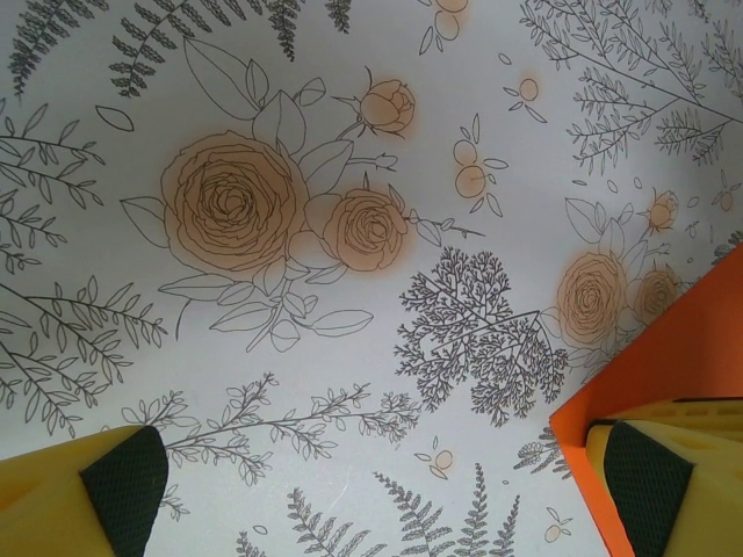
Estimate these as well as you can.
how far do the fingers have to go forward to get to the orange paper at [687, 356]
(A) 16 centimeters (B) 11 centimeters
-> (B) 11 centimeters
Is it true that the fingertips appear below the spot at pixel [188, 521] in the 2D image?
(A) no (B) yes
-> (A) no
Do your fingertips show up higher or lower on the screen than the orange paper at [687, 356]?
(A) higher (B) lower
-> (B) lower
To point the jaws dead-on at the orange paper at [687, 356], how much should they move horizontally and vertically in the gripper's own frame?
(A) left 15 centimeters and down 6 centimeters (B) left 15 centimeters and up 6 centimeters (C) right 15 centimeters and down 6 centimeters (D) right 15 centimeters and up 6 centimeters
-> (C) right 15 centimeters and down 6 centimeters
